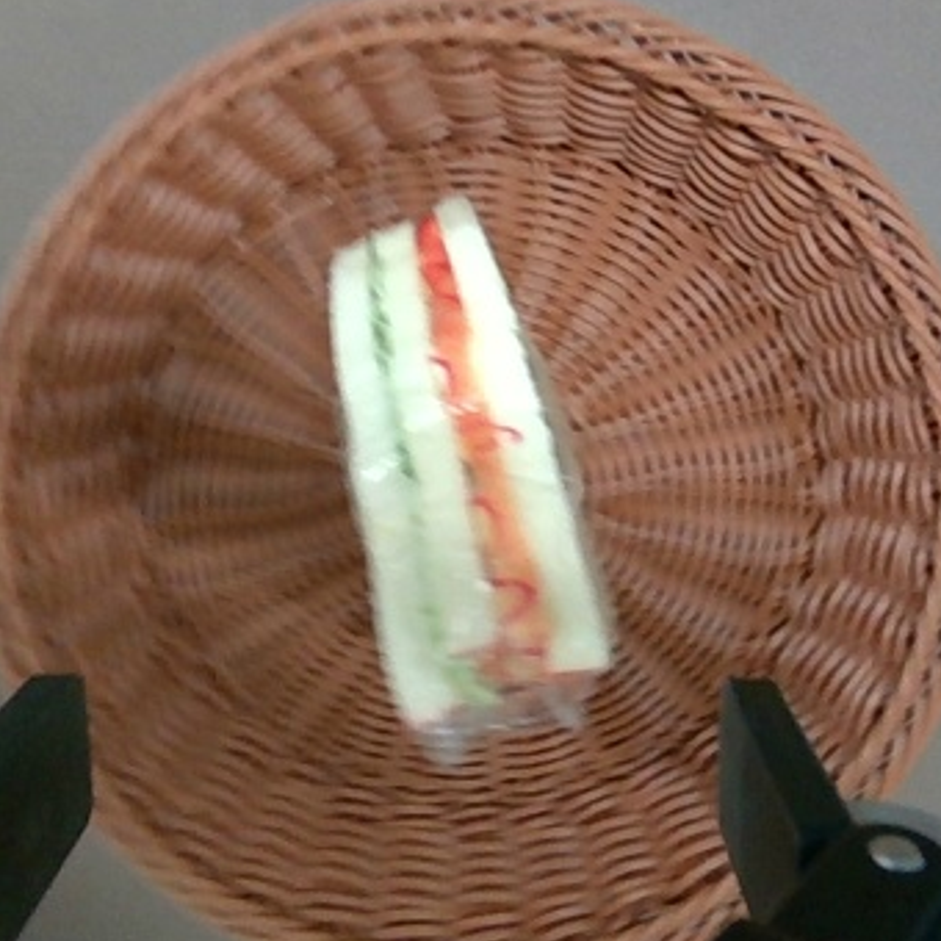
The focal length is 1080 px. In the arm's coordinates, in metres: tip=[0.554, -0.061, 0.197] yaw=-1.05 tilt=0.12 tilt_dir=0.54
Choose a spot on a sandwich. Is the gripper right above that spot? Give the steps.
Sandwich: at (460, 477)
Going straight down, the gripper lands at: (436, 572)
Gap right in the picture ≈ 0.006 m
Gap up in the picture ≈ 0.019 m
Picture right, in the arm's axes = (cos(yaw), sin(yaw)) = (cos(-1.05), sin(-1.05)) = (0.498, -0.867)
Picture up, in the arm's axes = (-sin(yaw), cos(yaw)) = (0.867, 0.498)
Move = gap right × picture right + gap up × picture up = 0.006 × (0.498, -0.867) + 0.019 × (0.867, 0.498) = (0.019, 0.004) m
New position = tip + move = (0.554, -0.061) + (0.019, 0.004) = (0.573, -0.057) m
Distance to move = √(0.019² + 0.004²) = 0.019 m
Lined up (within 0.02 m)? 0.019 < 0.02, so yes
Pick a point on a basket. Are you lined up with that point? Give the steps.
Basket: at (792, 314)
Going straight down, the gripper lands at: (436, 572)
Gap right in the picture ≈ 0.108 m
Gap up in the picture ≈ 0.054 m
Picture right, in the arm's axes = (cos(yaw), sin(yaw)) = (cos(-1.05), sin(-1.05)) = (0.498, -0.867)
Picture up, in the arm's axes = (-sin(yaw), cos(yaw)) = (0.867, 0.498)
Move = gap right × picture right + gap up × picture up = 0.108 × (0.498, -0.867) + 0.054 × (0.867, 0.498) = (0.101, -0.067) m
New position = tip + move = (0.554, -0.061) + (0.101, -0.067) = (0.655, -0.128) m
Distance to move = √(0.101² + (-0.067)²) = 0.121 m
Lined up (within 0.02 m)? 0.121 ≥ 0.02, so no
